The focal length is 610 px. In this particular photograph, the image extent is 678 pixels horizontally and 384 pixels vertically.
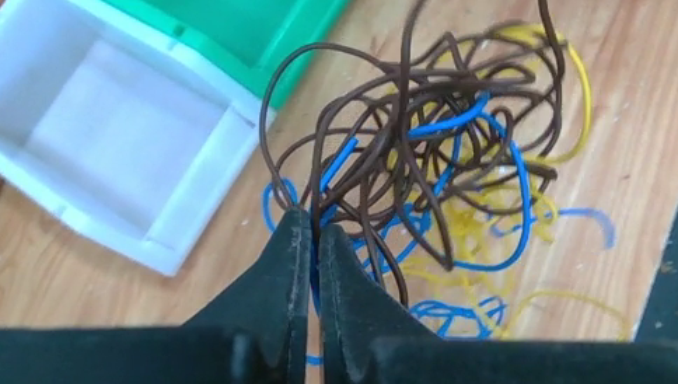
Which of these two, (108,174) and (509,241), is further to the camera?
(108,174)

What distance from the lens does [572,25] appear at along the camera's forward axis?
1.267 ft

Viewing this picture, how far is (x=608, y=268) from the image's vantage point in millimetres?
352

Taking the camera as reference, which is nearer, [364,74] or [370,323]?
[370,323]

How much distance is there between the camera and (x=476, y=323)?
358 millimetres

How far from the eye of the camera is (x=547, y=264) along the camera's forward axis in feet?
1.176

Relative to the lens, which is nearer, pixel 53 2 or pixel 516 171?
pixel 516 171

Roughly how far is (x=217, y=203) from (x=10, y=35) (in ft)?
0.575

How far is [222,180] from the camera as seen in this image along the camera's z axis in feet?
1.209

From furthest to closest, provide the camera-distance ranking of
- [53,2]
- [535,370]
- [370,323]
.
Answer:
[53,2]
[370,323]
[535,370]

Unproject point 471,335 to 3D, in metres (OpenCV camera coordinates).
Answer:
(0.076, 0.083, 0.358)

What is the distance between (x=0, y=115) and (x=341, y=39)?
240 millimetres

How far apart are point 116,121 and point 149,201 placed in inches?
2.64

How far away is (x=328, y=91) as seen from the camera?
1.330 feet

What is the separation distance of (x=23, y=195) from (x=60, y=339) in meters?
0.449

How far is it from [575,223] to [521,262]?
0.039 m

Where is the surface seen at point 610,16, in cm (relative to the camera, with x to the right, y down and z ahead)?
(17.3, -11.2, 38.3)

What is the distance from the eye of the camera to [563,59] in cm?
38.1

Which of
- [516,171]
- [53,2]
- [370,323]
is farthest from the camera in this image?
[53,2]

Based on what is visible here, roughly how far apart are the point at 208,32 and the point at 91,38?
91 mm

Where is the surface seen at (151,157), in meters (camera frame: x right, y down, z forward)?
(-0.130, -0.024, 0.416)

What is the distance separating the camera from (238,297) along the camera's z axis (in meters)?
0.094

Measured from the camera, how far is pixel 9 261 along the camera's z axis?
41.9 cm
